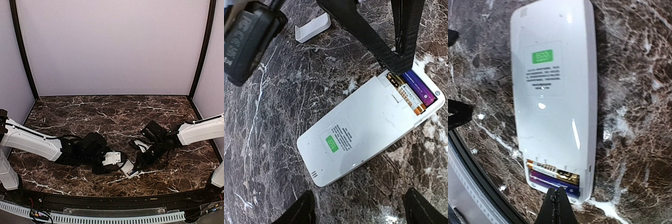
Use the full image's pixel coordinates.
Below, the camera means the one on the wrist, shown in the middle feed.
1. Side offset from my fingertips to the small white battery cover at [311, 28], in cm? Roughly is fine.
left: 7 cm
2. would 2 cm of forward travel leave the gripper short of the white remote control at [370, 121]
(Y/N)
Y
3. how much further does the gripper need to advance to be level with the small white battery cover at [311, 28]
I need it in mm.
~166 mm
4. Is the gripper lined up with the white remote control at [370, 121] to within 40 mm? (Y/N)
Y
